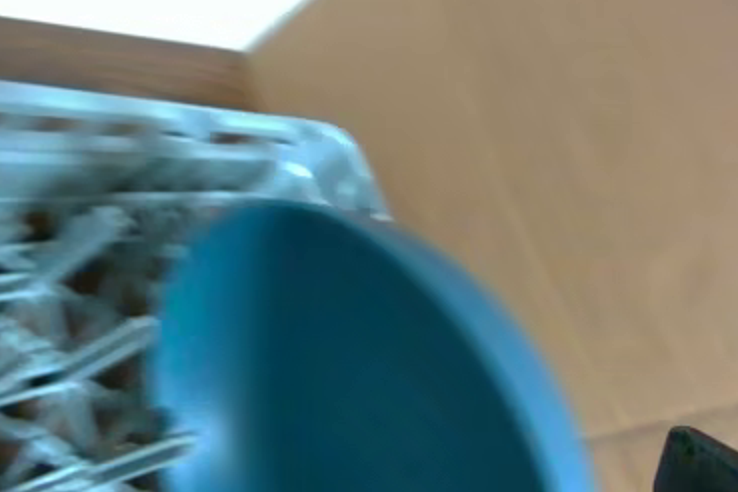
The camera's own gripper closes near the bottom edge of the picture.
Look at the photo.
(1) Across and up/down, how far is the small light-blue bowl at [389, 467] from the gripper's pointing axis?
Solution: right: 0.022 m, down: 0.114 m
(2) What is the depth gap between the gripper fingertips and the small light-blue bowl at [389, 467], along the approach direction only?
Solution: 0.124 m
